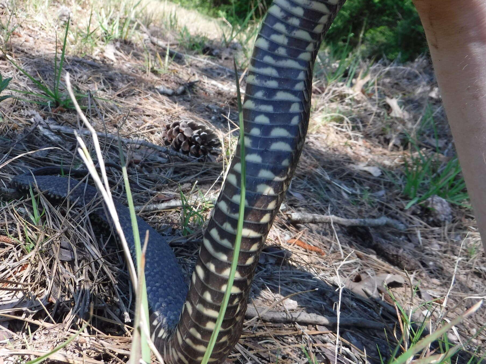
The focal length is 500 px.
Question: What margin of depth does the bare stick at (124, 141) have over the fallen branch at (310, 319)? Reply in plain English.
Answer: The camera's distance to the bare stick at (124, 141) is greater than its distance to the fallen branch at (310, 319) by 146 mm.

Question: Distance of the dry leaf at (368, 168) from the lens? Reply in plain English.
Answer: The range from the camera to the dry leaf at (368, 168) is 691 mm.

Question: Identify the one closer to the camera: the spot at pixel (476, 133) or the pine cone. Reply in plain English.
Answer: In this photo, of the spot at pixel (476, 133) and the pine cone, the one closer to the camera is the spot at pixel (476, 133).

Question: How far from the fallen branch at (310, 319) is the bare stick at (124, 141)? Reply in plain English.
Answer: A straight line from the bare stick at (124, 141) to the fallen branch at (310, 319) would be 275 mm long.

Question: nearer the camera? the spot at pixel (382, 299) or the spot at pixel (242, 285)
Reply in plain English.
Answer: Of the spot at pixel (382, 299) and the spot at pixel (242, 285), nearest the camera position is the spot at pixel (242, 285).

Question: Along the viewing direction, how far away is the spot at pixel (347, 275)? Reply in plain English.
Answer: Relative to the camera, the spot at pixel (347, 275) sits at a depth of 476 mm.

